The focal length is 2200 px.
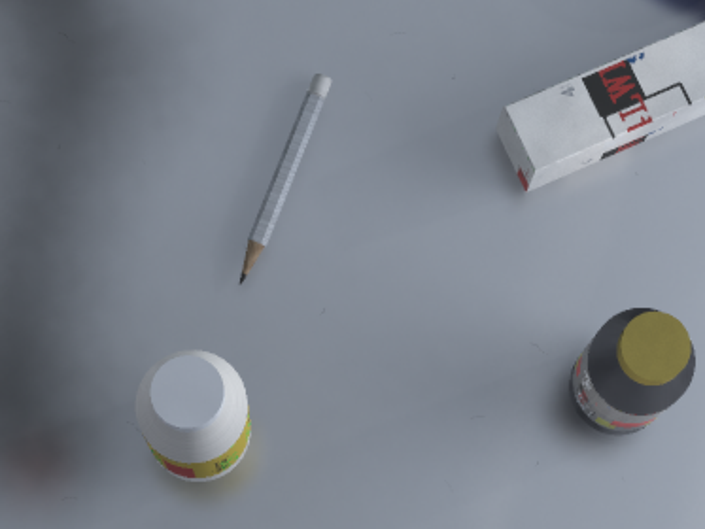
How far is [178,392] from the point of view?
35.75 inches

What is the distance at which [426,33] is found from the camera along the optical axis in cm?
107.0

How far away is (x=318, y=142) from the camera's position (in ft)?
3.470

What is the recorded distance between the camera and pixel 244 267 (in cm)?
103.8

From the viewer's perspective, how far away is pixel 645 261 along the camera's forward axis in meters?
1.050

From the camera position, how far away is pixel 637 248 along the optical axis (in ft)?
3.448

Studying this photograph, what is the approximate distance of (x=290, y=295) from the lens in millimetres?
1042

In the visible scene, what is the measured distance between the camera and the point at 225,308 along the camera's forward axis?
3.411 feet

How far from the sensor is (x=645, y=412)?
958 millimetres
